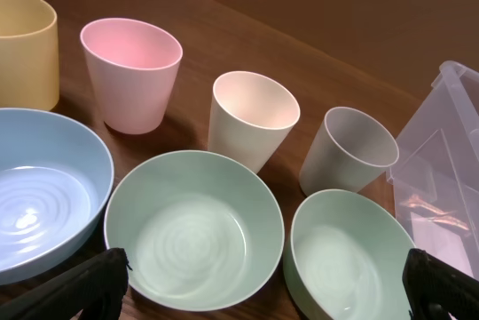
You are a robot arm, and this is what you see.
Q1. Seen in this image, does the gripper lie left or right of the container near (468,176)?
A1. left

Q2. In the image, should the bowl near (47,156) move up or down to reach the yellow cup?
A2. up

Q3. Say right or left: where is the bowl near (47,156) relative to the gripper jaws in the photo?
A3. left

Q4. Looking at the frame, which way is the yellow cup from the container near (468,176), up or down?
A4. up

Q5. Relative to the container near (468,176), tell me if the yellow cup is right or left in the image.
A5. left

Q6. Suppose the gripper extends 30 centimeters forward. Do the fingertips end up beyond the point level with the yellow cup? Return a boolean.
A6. true

